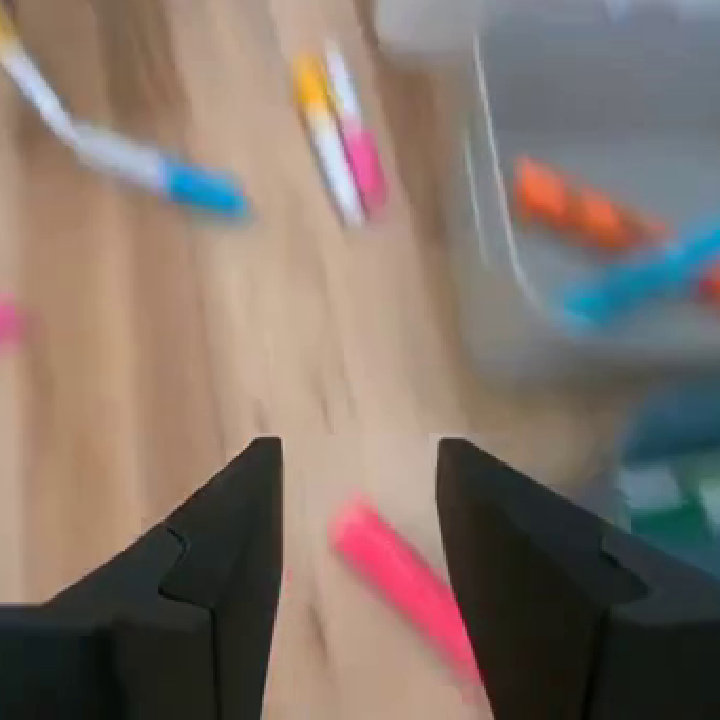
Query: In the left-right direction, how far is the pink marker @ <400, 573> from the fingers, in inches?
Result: The horizontal offset in the image from the tool tip to the pink marker @ <400, 573> is 1.0 in to the right.
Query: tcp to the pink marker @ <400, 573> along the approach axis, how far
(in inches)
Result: To be level with the pink marker @ <400, 573>, the gripper must still advance 3.9 in.
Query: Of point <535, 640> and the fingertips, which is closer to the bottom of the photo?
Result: Point <535, 640> is nearer the bottom of the photo than the fingertips.
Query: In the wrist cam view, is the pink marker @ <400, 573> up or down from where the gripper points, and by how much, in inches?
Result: To bring the jaws onto the pink marker @ <400, 573> vertically in the wrist view, the gripper should travel 4.1 in down.
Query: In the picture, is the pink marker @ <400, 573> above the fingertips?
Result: No.
